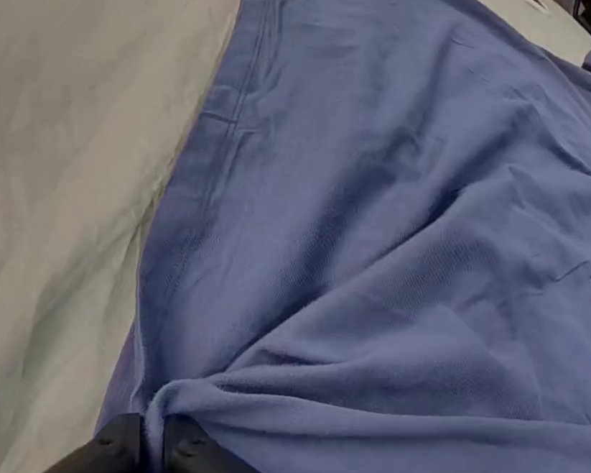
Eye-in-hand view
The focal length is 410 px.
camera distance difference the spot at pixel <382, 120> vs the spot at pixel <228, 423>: 10.7 centimeters
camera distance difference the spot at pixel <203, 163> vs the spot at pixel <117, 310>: 4.3 centimeters
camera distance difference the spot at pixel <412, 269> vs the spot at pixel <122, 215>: 3.0 centimeters
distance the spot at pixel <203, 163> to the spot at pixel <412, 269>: 10.2 centimeters
